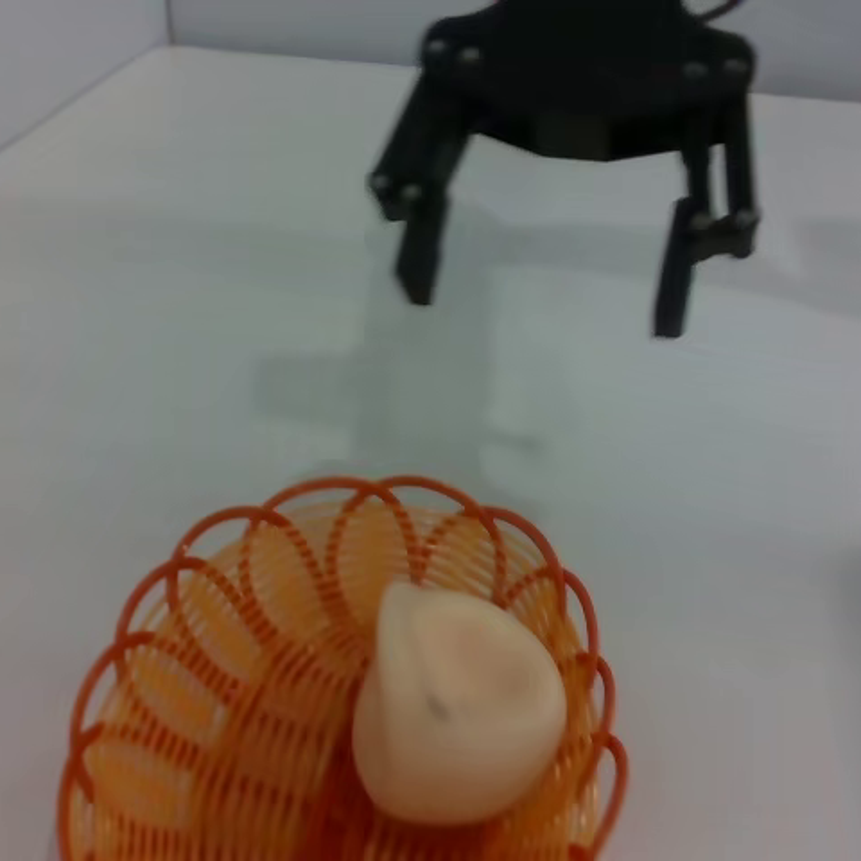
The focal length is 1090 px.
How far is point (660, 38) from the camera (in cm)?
31.7
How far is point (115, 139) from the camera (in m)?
0.74
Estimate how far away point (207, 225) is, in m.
0.64
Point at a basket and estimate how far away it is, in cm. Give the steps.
Pixel: (174, 700)
Opposite edges: (92, 669), (608, 669)
Apparent span = 608 − 92 = 516 px
True span ≈ 16.9 cm
Depth = focal length × true span / apparent span = 1090 × 16.9 / 516 = 35.7 cm
